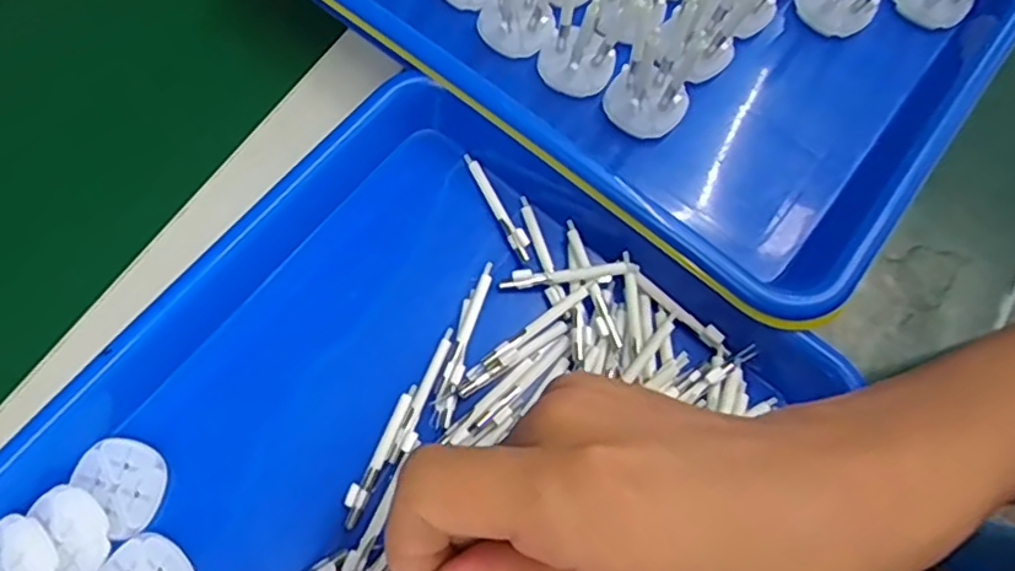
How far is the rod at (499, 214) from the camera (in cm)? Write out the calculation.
Edge pixels: (468, 154), (527, 263)
Physical size ≈ 5.7 cm
Apparent size = √((527 - 468)² + (263 - 154)²) = 124 px
Focal length ≈ 700 px
Distance from the camera = focal length · physical size / apparent size = 700 · 5.7 / 124 = 32.2 cm
